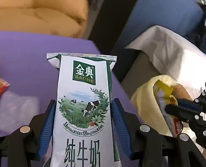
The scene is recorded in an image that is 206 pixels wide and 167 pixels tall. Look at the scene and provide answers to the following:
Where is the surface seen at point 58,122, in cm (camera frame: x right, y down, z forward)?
(-3.4, 3.2, 10.1)

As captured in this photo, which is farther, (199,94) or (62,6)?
(199,94)

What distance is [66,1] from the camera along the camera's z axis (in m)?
0.605

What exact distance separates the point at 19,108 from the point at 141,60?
70.1cm

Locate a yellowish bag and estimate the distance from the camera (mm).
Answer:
(146,106), 381 mm

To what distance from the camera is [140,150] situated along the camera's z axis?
0.071 m

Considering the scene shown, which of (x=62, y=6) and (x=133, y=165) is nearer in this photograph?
(x=133, y=165)

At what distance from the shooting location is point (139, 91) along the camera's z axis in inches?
17.41

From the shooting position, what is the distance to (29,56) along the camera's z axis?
31.0cm

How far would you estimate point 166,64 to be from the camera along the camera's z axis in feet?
1.978

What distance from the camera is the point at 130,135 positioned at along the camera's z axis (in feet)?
0.267

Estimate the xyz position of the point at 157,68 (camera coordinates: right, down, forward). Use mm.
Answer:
(268, -68, 642)

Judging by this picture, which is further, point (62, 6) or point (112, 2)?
point (112, 2)

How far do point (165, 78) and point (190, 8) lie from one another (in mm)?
596

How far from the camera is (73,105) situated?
4.46 inches

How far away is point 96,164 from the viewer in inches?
3.59

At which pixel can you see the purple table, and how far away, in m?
(31,61), 0.303 m

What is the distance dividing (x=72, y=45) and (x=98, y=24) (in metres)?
0.675

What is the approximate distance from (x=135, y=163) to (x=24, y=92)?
26.7 centimetres
